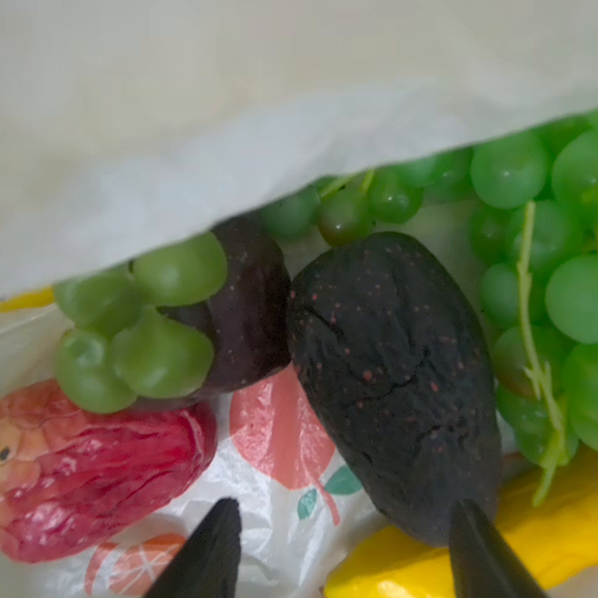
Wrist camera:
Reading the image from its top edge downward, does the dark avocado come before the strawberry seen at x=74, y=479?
Yes
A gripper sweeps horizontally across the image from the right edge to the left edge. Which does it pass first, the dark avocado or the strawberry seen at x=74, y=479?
The dark avocado
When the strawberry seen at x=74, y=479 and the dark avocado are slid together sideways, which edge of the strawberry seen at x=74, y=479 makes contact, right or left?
Right
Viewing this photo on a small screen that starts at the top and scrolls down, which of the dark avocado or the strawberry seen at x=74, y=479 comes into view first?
The dark avocado
